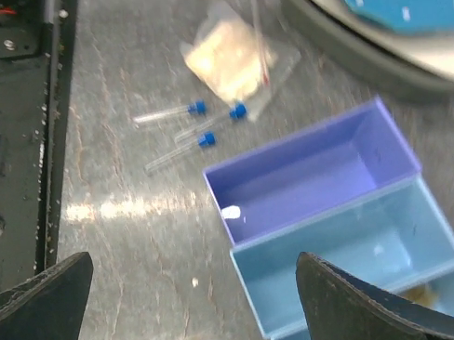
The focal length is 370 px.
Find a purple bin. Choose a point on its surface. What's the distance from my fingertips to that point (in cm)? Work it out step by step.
Where the fingertips would meet: pixel (192, 266), depth ≈ 14.9 cm
Purple bin: pixel (353, 154), depth ≈ 37.8 cm
Ahead = object depth − fingertip depth = 37.8 − 14.9 = 22.9 cm
Right of the fingertips ≈ 16.4 cm
Down from the fingertips ≈ -8.4 cm
Total distance = √(ahead² + right² + down²) = √(22.9² + 16.4² + (-8.4)²) = 29.4 cm
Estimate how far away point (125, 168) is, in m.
0.407
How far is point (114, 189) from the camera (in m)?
0.403
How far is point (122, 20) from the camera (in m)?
0.457
